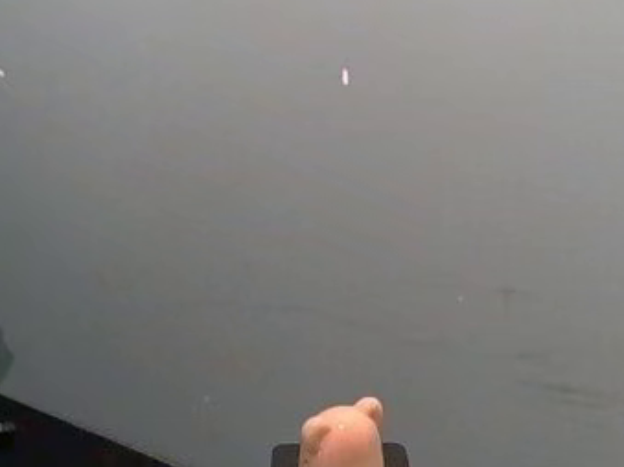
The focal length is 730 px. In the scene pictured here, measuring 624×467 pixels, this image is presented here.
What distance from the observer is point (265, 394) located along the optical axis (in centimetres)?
61.0

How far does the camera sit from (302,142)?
0.553m

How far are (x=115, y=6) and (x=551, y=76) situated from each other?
39.6 cm

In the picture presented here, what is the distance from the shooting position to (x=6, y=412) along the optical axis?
31.08 inches

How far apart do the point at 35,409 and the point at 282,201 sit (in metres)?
0.431

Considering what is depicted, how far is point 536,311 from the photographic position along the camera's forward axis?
0.469 metres

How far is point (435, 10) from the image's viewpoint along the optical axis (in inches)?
18.79

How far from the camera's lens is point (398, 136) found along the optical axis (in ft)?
1.661

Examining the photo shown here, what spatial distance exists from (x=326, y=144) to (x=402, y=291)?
122 mm

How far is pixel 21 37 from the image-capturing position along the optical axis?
28.60 inches

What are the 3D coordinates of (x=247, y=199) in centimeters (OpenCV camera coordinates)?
(-5.2, -2.8, 59.0)

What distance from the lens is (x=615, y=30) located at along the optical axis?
41.8 cm

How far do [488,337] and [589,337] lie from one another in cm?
6.6

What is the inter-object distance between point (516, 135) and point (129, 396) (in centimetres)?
45.6

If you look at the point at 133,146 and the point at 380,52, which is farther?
the point at 133,146

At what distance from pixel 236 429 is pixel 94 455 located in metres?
0.163

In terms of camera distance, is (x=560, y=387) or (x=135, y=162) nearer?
(x=560, y=387)

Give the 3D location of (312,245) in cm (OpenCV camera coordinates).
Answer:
(0.0, 0.9, 56.1)

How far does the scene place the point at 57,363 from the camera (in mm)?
770

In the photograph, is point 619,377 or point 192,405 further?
point 192,405

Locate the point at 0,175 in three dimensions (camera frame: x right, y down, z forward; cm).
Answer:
(-33.6, -6.3, 77.8)
